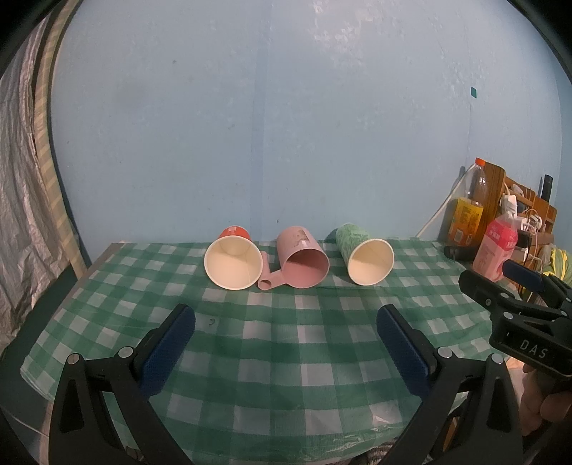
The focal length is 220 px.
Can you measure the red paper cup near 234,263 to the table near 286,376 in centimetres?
roughly 21.2 cm
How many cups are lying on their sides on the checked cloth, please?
Three cups
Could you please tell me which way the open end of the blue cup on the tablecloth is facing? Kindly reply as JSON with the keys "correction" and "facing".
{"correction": "There is no blue cup on the tablecloth; the cups lying there are red, pink and green.", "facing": "The open ends of those cups face the camera."}
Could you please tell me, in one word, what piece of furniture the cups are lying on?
Table
